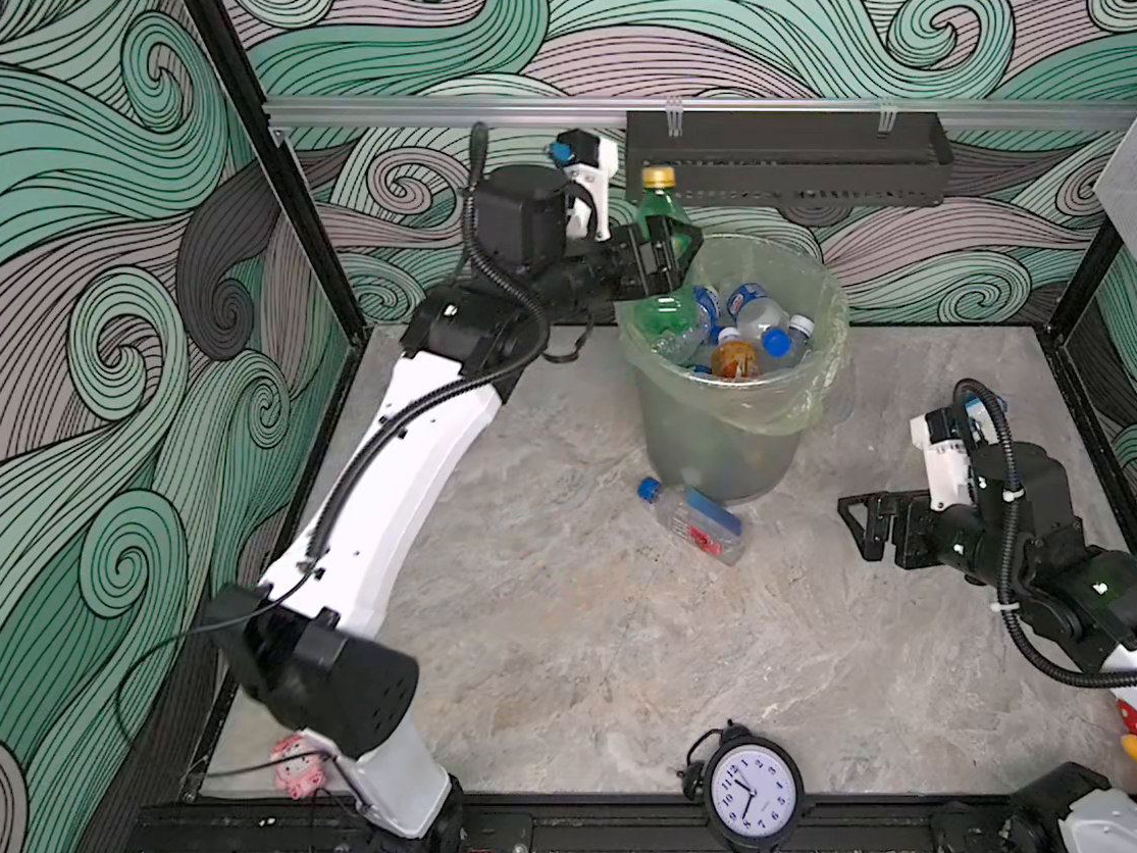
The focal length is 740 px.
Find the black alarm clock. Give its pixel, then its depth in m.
(754, 792), 0.765 m
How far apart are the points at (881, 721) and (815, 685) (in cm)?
8.1
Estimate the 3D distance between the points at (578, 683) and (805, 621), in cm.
28.2
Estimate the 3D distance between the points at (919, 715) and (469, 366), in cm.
66.5
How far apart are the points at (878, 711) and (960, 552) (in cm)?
30.8
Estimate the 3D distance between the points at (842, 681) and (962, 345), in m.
0.60
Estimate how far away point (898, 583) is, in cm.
94.2
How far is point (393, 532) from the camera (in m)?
0.46
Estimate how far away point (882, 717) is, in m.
0.84
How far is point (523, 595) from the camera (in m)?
0.94
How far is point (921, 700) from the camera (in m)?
0.85
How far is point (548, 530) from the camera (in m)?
1.00
